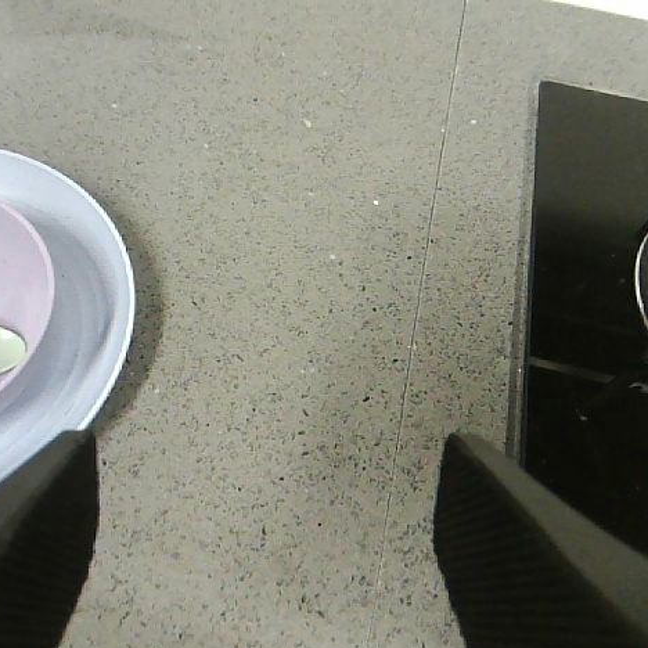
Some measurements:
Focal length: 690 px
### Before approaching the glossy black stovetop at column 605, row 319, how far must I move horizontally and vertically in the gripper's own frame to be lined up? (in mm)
192 mm to the right; 77 mm down.

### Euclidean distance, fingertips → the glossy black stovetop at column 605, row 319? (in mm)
335 mm.

